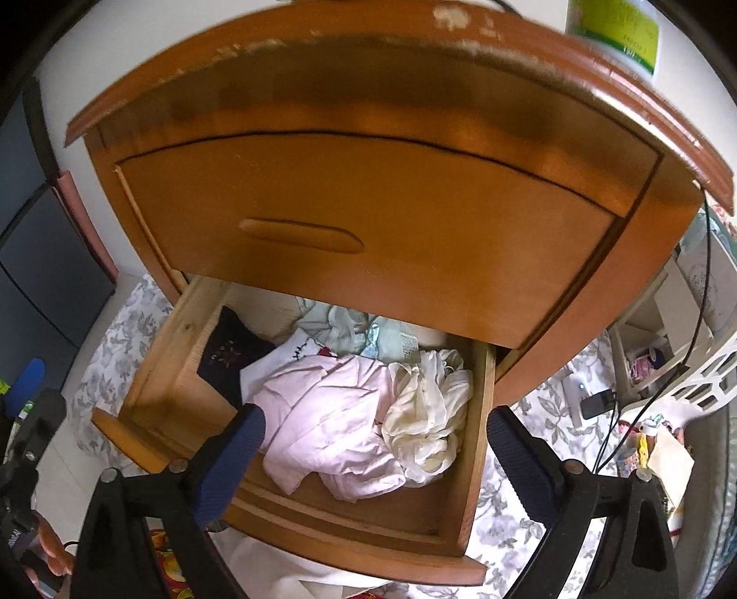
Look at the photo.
Work out which of the point at <489, 499> and the point at <187, 455> is closer to the camera.
a) the point at <187, 455> b) the point at <489, 499>
a) the point at <187, 455>
Estimate the distance between the camera and the point at <535, 487>.
a) 32 mm b) 67 mm
b) 67 mm
In this image, which is closer: the point at <414, 243> or the point at <139, 229>?
a) the point at <414, 243> b) the point at <139, 229>
a) the point at <414, 243>
Which one is closer to the lens, the point at <554, 344> or the point at <422, 203>, in this image?
a) the point at <554, 344> b) the point at <422, 203>
b) the point at <422, 203>
How far apart, point to point, are the point at <187, 455> and the point at <554, 344>?
a) 356 mm b) 654 mm c) 2200 mm d) 1199 mm
a) 356 mm
Find the real distance, not the image one, between the point at <414, 243> and the point at <422, 203>.
a) 64 mm b) 30 mm c) 138 mm d) 295 mm
b) 30 mm
